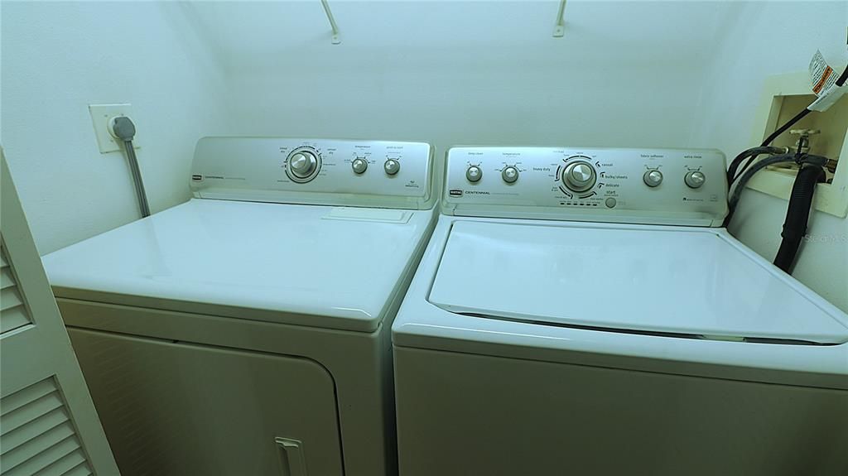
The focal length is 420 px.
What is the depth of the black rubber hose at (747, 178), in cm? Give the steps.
Edge pixels: (723, 221), (827, 161)
Real size ≈ 28.0 cm
Size in pixels = sqrt((827 - 723)^2 + (221 - 161)^2) = 120 px
Distance = focal length * real size / size in pixels = 420 * 28.0 / 120 = 98.0 cm
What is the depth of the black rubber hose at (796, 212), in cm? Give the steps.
Edge pixels: (814, 163), (780, 268)
Real size ≈ 21.9 cm
Size in pixels = sqrt((814 - 780)^2 + (268 - 163)^2) = 110 px
Distance = focal length * real size / size in pixels = 420 * 21.9 / 110 = 83.6 cm
